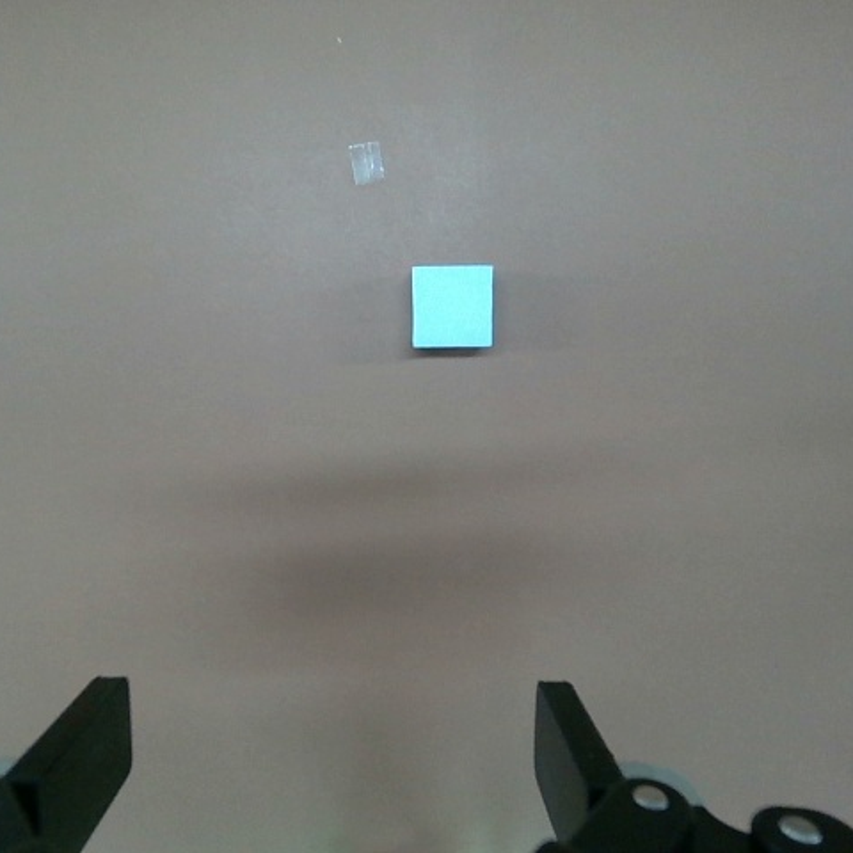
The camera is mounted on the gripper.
If the end effector travels 48 centimetres straight along where it's pointed, does it stop short of the blue block? Answer: nope
Where is the blue block vertically relative to where my hand is pointing, in the wrist camera image, in centimetres? Roughly is fine. Answer: 14 centimetres up
